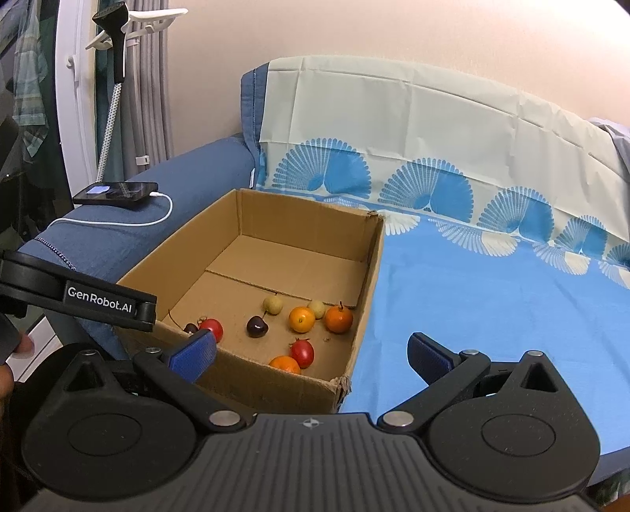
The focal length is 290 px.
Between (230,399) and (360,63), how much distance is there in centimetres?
80.6

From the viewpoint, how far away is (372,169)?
748mm

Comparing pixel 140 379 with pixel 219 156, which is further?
pixel 219 156

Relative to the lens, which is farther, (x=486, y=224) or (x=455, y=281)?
(x=486, y=224)

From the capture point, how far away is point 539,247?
2.231 ft

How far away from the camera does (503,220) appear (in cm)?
72.2

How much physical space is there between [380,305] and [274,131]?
558 millimetres

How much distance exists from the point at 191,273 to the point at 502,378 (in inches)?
17.79

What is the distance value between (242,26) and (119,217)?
831mm

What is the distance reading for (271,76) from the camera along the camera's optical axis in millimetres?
705

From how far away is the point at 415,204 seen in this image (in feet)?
2.500

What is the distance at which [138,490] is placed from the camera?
3.2 cm

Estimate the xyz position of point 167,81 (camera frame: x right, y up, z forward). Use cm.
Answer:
(-56.8, 72.0, 89.3)

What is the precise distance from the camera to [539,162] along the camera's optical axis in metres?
0.627

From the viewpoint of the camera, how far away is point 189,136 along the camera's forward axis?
3.348 ft

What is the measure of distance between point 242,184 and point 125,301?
64.2 cm

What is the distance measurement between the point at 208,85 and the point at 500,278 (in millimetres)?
1104

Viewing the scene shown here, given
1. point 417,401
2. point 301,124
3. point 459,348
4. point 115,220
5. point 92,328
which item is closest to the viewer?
point 417,401

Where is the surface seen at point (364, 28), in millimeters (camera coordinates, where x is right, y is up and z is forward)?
(160, 722, 677)

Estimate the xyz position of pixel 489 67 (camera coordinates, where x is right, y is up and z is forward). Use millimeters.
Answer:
(544, 608, 633)

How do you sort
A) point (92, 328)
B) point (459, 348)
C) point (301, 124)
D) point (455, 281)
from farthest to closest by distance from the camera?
point (301, 124), point (455, 281), point (459, 348), point (92, 328)

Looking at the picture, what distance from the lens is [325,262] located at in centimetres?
53.6

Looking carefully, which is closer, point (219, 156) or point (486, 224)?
point (219, 156)
